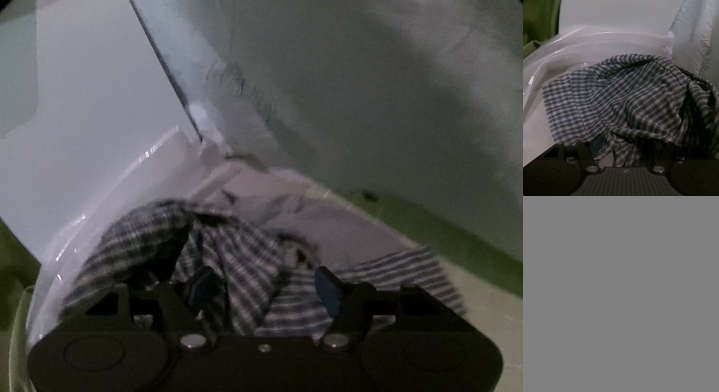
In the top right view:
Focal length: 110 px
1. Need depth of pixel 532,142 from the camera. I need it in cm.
14.1
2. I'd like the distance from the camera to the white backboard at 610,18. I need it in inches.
10.8
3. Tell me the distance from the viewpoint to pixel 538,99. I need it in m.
0.185
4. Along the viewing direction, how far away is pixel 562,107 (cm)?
18.2
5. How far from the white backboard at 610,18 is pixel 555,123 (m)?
0.311
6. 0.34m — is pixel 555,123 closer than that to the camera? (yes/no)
yes
